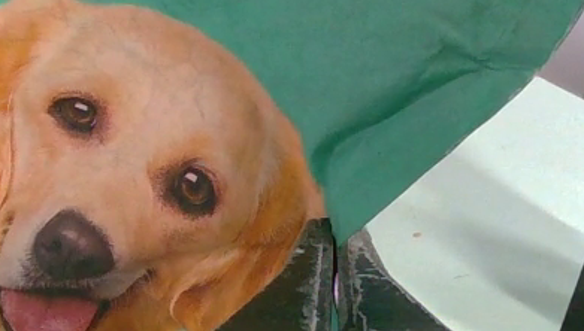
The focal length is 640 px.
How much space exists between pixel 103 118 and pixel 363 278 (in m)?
0.068

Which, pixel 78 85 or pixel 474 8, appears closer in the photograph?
pixel 474 8

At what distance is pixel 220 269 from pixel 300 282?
1.63 inches

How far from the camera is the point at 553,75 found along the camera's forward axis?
2.341ft

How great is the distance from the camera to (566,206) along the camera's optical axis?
53.3 cm

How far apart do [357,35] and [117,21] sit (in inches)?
2.01

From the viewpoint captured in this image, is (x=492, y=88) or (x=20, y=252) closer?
(x=492, y=88)

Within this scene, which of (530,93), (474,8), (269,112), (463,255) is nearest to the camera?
(474,8)

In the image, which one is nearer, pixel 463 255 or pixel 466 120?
pixel 466 120

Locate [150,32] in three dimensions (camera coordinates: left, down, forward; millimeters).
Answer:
(29, -28, 136)

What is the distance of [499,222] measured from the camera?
0.508 meters

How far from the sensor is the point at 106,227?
14.3cm

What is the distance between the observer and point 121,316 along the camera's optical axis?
0.148 m

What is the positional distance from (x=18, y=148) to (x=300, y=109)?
63mm

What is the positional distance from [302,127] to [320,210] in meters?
0.018

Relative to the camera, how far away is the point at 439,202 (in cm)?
51.4

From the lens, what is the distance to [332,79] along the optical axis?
129mm

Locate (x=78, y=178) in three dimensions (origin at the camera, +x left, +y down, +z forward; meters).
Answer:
(0.046, 0.003, 0.142)

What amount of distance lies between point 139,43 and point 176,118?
1.7 centimetres

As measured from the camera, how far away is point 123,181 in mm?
141

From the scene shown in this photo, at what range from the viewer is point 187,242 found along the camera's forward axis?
0.469 ft

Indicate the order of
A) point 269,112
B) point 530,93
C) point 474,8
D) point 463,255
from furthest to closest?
point 530,93
point 463,255
point 269,112
point 474,8

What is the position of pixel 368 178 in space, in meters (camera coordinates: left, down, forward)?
(-0.016, 0.003, 0.132)
